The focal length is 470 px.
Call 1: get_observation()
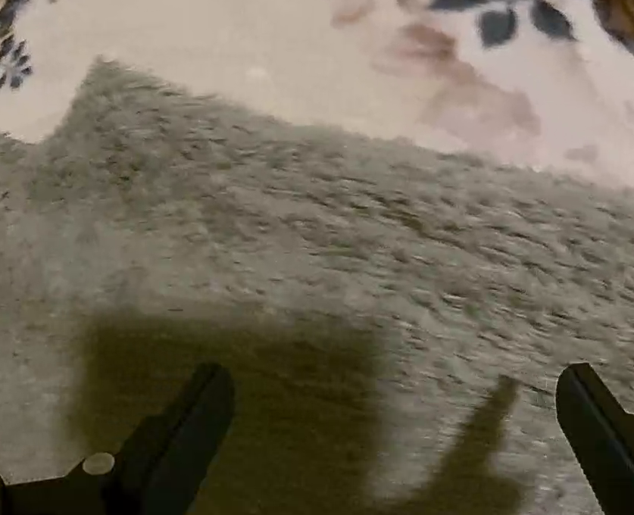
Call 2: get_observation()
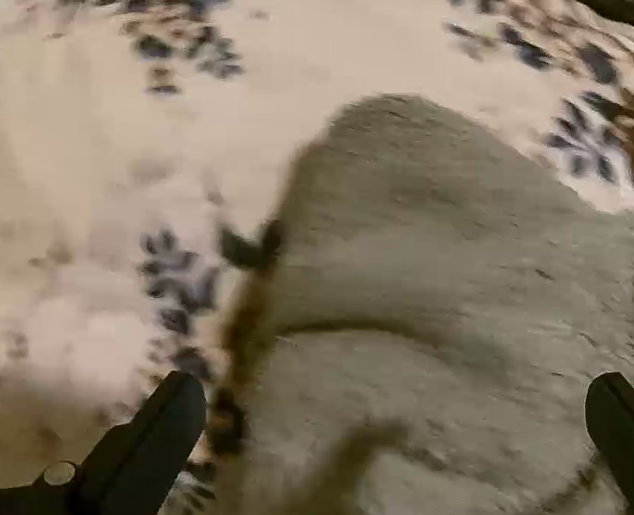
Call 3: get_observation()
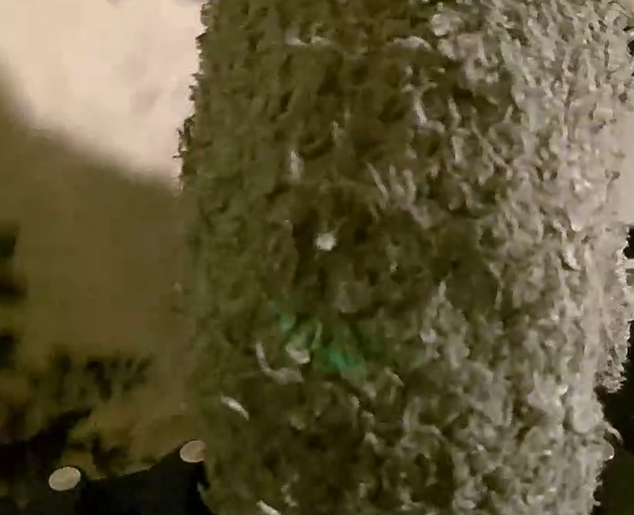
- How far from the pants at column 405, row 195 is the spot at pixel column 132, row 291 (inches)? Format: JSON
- {"answer_in": 7.9}
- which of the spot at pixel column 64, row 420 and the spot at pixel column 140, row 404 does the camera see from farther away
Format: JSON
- {"answer": "spot at pixel column 140, row 404"}
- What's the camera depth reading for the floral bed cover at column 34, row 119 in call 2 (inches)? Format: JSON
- {"answer_in": 9.7}
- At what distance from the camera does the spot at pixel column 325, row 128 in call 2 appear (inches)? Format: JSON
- {"answer_in": 10.7}
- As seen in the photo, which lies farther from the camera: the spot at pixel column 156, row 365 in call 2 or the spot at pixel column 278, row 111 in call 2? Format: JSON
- {"answer": "spot at pixel column 278, row 111 in call 2"}
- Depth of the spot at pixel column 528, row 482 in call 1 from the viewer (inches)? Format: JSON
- {"answer_in": 5.6}
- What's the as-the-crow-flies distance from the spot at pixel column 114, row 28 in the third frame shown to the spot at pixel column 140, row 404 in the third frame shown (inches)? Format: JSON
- {"answer_in": 7.7}
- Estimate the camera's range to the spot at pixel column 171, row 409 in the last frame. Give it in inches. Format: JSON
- {"answer_in": 9.3}
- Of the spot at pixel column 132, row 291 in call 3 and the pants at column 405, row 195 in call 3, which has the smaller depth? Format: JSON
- {"answer": "pants at column 405, row 195 in call 3"}
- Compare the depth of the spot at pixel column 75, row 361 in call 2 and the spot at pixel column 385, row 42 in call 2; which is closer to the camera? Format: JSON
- {"answer": "spot at pixel column 75, row 361 in call 2"}
